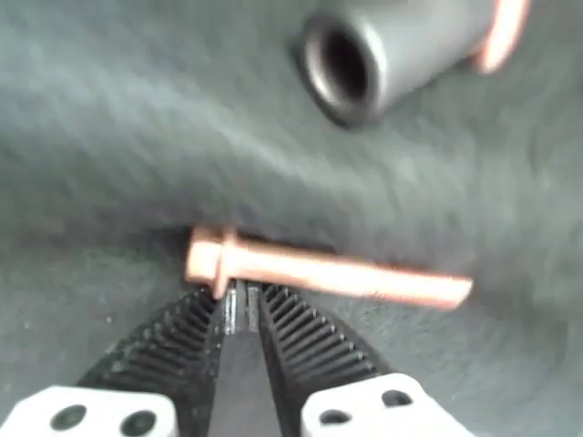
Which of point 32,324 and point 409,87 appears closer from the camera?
point 409,87

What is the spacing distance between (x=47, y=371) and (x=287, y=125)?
102 mm

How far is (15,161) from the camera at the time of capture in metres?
0.090

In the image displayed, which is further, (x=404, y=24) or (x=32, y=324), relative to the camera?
(x=32, y=324)

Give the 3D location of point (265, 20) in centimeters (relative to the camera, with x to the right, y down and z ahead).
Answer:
(-0.3, -3.7, 8.1)

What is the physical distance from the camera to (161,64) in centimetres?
8.3

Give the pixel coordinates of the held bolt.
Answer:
(337, 275)

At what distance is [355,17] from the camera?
7.9 cm

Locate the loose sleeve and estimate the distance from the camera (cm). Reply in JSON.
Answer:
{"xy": [383, 55], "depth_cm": 8.0}

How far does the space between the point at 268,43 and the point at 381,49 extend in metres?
0.022

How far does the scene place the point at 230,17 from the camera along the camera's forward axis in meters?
0.080

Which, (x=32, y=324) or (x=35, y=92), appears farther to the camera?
(x=32, y=324)

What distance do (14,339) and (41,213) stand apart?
0.045 metres

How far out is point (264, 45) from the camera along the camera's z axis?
3.26 inches

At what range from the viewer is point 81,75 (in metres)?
0.083

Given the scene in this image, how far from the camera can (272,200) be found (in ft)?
0.317

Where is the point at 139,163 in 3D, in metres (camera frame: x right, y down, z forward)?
(-0.031, -0.011, 0.090)

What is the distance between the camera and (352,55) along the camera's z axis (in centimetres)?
8.4

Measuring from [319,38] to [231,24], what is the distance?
0.017 m
